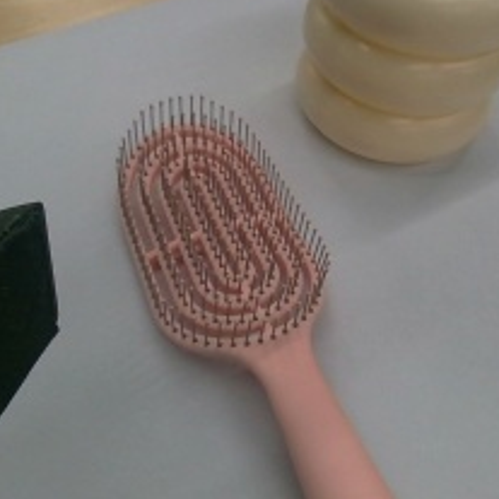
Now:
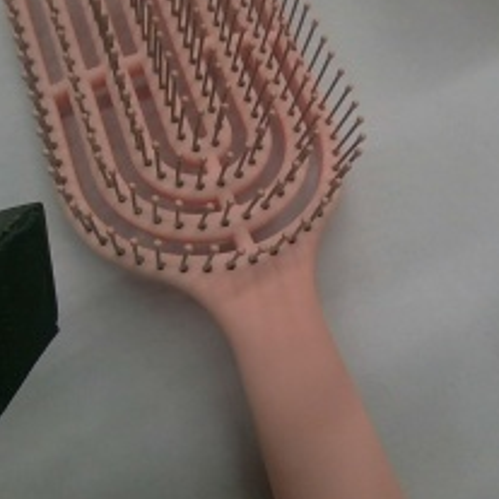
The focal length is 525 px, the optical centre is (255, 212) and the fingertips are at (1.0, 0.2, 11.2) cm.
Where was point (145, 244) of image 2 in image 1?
[209, 335]
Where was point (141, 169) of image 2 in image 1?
[204, 294]
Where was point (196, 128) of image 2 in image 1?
[234, 269]
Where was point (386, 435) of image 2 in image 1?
[378, 462]
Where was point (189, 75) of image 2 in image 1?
[227, 241]
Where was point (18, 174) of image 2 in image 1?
[129, 307]
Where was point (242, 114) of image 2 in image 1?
[260, 260]
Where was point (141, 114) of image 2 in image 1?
[200, 264]
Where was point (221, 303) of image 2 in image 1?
[257, 362]
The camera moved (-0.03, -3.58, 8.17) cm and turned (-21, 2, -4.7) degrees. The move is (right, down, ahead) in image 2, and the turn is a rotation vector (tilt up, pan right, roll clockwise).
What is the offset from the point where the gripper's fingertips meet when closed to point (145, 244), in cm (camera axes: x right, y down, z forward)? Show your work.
Match in image 1: (209, 335)
Lens distortion: small
With the camera's turn undone = (209, 335) rotated by (21, -2, 4.7) degrees = (189, 135)
Disparity in y = 135 - 244 = -109 px
Pixels from centre = 135 - 212 = -77 px
Depth = (focal length * move down - pixels from centre * move ahead) / disparity = (525 * (-3.58) - (-77) * 8.17) / (-109) = (-1879.5 - (-629.09)) / (-109) = -1250.41 / (-109) = 11.5 cm
Right of the camera = (x - centre x) * depth / focal length = (145 - 255) * 11.5 / 525 = -2.4 cm
Down from the camera = (y - centre y) * depth / focal length = (244 - 212) * 11.5 / 525 = 0.7 cm
Offset = (right, down, depth) - fingertips = (-2.4, 0.7, 11.5) - (1.0, 0.2, 11.2) = (-3.4, 0.5, 0.3) cm
Between the fingers? maybe
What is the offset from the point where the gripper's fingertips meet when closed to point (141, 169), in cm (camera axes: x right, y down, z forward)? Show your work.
Match in image 1: (204, 294)
Lens distortion: small
With the camera's turn undone = (204, 294) rotated by (21, -2, 4.7) degrees = (186, 94)
Disparity in y = 94 - 169 = -75 px
Pixels from centre = 94 - 212 = -118 px
Depth = (focal length * move down - pixels from centre * move ahead) / disparity = (525 * (-3.58) - (-118) * 8.17) / (-75) = (-1879.5 - (-964.06)) / (-75) = -915.44 / (-75) = 12.2 cm
Right of the camera = (x - centre x) * depth / focal length = (141 - 255) * 12.2 / 525 = -2.6 cm
Down from the camera = (y - centre y) * depth / focal length = (169 - 212) * 12.2 / 525 = -1.0 cm
Offset = (right, down, depth) - fingertips = (-2.6, -1.0, 12.2) - (1.0, 0.2, 11.2) = (-3.6, -1.2, 1.0) cm
Between the fingers? maybe
